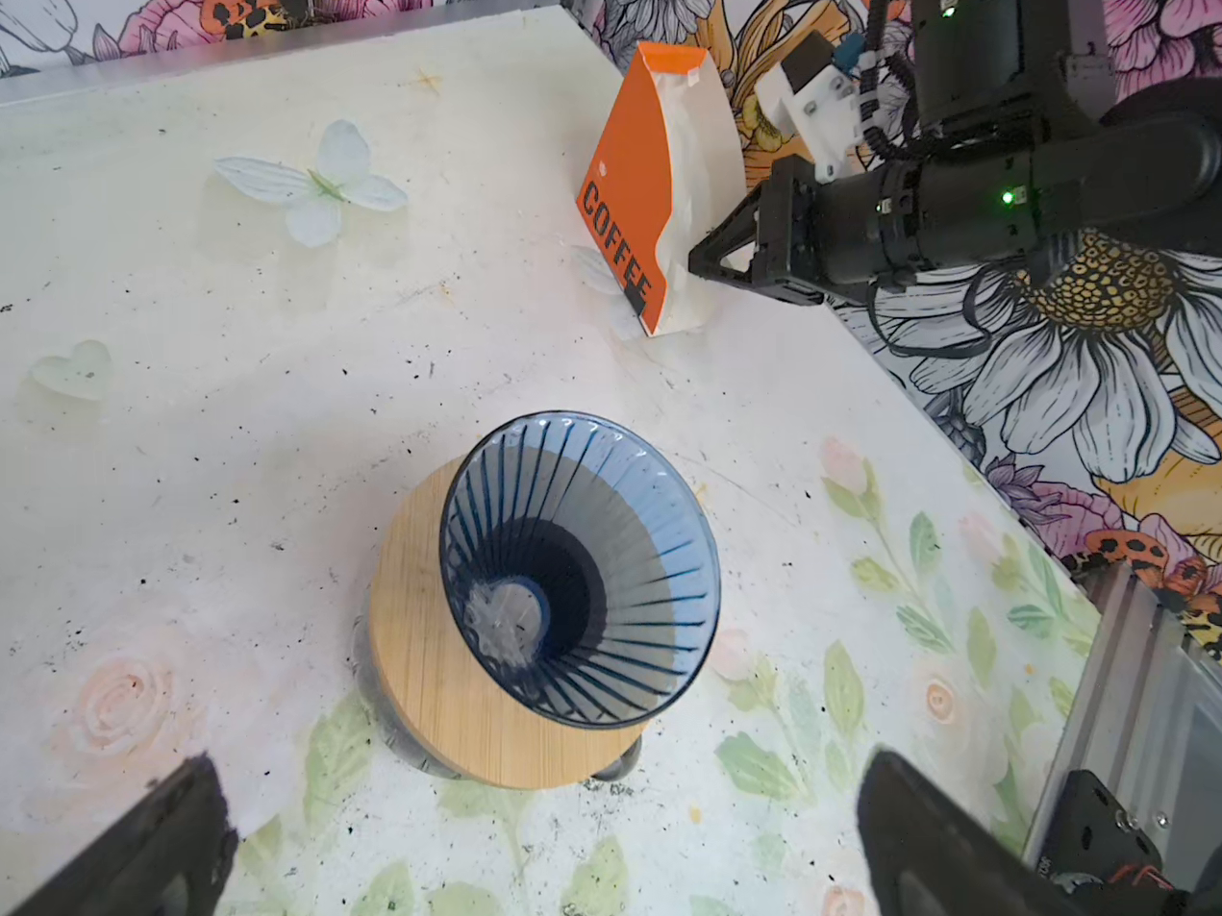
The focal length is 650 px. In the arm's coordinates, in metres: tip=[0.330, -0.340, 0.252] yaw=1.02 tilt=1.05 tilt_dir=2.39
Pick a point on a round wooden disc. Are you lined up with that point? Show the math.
Round wooden disc: pixel (483, 734)
Where the gripper would land if it went straight down: (360, 839)
Error right in the picture ~ 0.025 m
Error up in the picture ~ 0.027 m
Picture right, in the arm's axes = (cos(yaw), sin(yaw)) = (cos(1.02), sin(1.02)) = (0.523, 0.852)
Picture up, in the arm's axes = (-sin(yaw), cos(yaw)) = (-0.852, 0.523)
Move = error right * picture right + error up * picture up = 0.025 * (0.523, 0.852) + 0.027 * (-0.852, 0.523) = (-0.010, 0.035) m
New position = tip + move = (0.330, -0.340) + (-0.010, 0.035) = (0.320, -0.305) m
Distance to move = sqrt((-0.010)**2 + 0.035**2) = 0.036 m
Lined up (within 0.02 m)? 0.036 >= 0.02, so no
